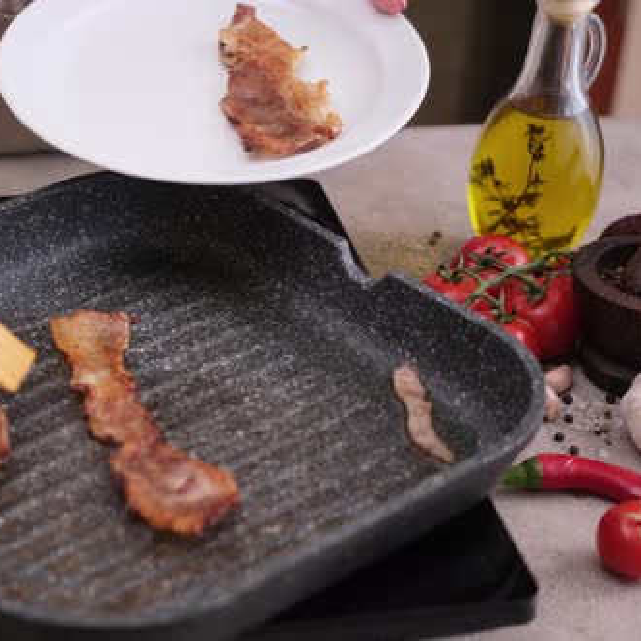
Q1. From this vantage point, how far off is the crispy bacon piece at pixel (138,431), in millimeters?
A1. 706 mm

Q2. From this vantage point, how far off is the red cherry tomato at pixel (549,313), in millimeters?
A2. 813 mm

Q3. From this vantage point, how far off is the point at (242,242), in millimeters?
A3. 810 mm

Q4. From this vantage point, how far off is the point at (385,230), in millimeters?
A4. 924 mm

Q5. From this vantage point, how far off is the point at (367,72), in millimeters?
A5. 824 mm

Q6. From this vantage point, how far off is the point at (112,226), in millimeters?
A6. 819 mm

